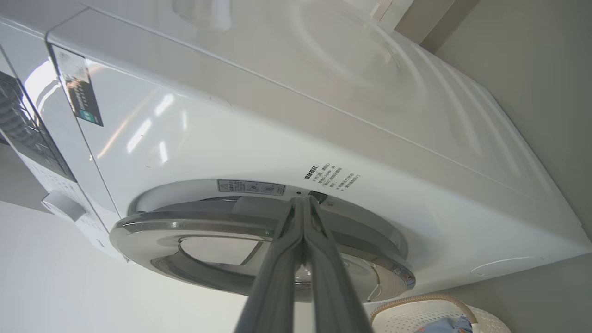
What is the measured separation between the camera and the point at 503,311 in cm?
40.9

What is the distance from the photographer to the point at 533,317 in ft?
1.20

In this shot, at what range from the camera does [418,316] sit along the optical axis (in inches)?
19.84
